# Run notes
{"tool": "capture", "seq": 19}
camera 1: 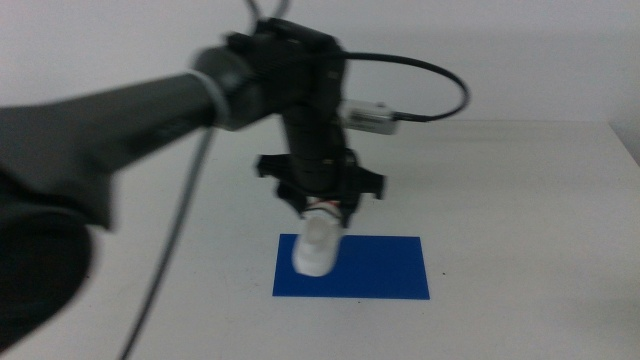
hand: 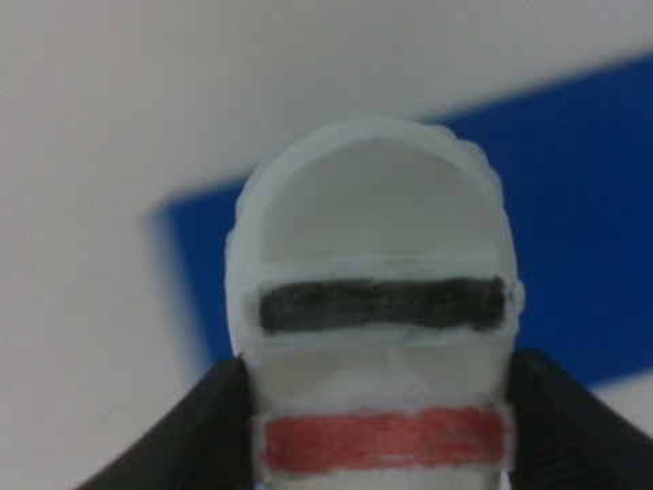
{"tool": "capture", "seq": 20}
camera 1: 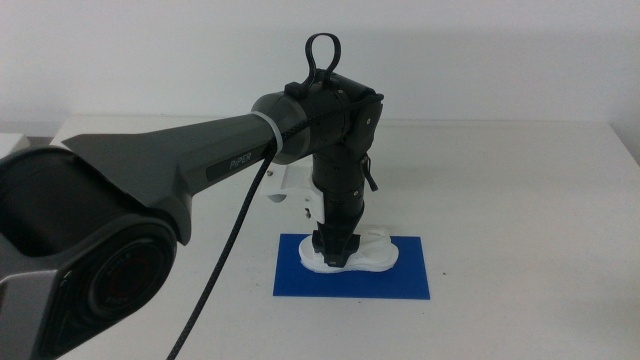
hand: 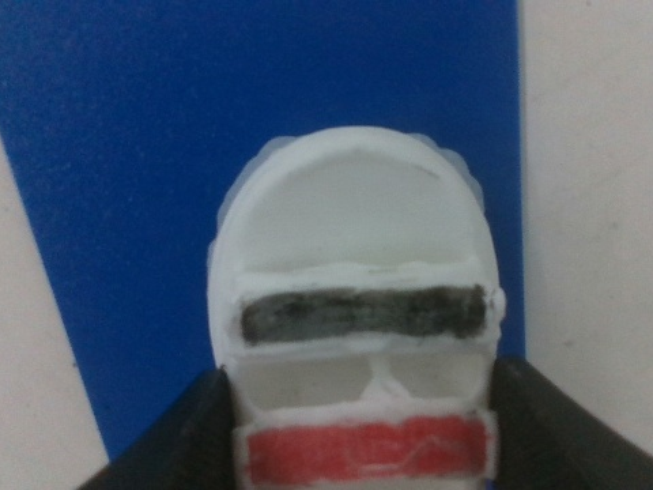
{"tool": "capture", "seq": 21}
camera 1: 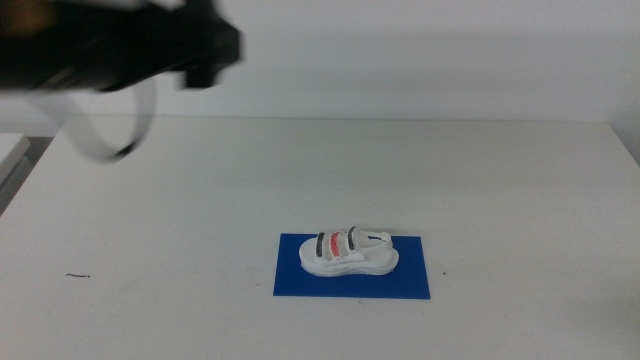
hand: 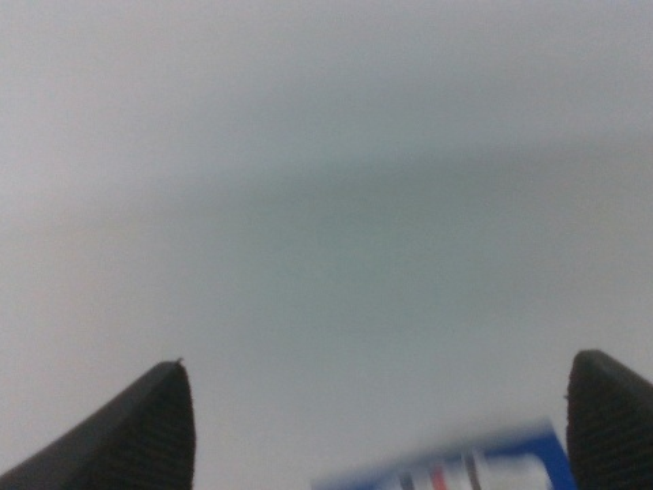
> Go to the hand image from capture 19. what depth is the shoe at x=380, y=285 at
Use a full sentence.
From the lens, the shoe at x=380, y=285 is about 0.099 meters away.
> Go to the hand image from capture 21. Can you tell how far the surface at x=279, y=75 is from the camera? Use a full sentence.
The z-distance from the camera to the surface at x=279, y=75 is 0.551 meters.
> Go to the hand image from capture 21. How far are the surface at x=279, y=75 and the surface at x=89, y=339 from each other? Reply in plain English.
Straight-line distance, the surface at x=279, y=75 to the surface at x=89, y=339: 0.285 meters.
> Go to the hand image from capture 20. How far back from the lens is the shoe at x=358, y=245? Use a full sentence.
Along the camera's viewing axis, the shoe at x=358, y=245 is 0.101 meters out.
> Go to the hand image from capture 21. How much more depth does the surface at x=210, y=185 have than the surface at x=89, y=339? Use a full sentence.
How much farther the surface at x=210, y=185 is than the surface at x=89, y=339 from the camera: 0.090 meters.
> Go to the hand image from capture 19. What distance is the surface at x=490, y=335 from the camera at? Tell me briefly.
The depth of the surface at x=490, y=335 is 0.103 meters.
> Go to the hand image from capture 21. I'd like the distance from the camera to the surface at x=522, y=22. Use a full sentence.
Along the camera's viewing axis, the surface at x=522, y=22 is 0.570 meters out.
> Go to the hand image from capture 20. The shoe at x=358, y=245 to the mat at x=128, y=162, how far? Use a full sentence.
The 3D distance between the shoe at x=358, y=245 and the mat at x=128, y=162 comes to 0.065 meters.
